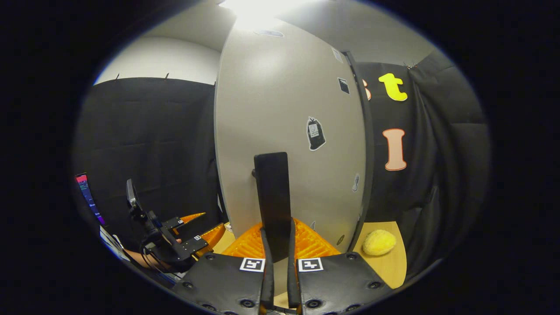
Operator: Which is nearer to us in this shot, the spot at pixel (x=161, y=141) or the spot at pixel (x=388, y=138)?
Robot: the spot at pixel (x=388, y=138)
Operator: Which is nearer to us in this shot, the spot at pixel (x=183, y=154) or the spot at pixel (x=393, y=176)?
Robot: the spot at pixel (x=393, y=176)
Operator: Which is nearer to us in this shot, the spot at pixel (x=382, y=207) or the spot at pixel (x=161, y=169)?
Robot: the spot at pixel (x=382, y=207)
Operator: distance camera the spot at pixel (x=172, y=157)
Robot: around 0.542 m
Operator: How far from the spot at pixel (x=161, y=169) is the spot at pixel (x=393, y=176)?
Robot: around 0.905 m
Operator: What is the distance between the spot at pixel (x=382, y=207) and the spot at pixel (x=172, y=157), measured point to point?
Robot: around 0.872 m
